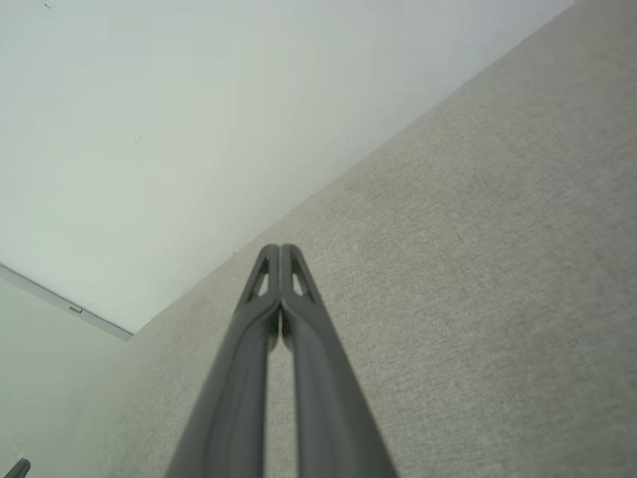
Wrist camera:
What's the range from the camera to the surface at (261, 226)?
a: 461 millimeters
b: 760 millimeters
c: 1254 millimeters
b
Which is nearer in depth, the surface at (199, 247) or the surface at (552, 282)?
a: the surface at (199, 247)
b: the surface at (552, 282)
b
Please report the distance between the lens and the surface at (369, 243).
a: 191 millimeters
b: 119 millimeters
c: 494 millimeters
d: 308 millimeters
d
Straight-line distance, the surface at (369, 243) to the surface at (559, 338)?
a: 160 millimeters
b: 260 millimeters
a
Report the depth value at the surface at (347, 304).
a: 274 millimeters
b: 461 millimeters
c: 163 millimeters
a
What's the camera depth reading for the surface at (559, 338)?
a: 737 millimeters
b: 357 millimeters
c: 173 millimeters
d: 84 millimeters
c
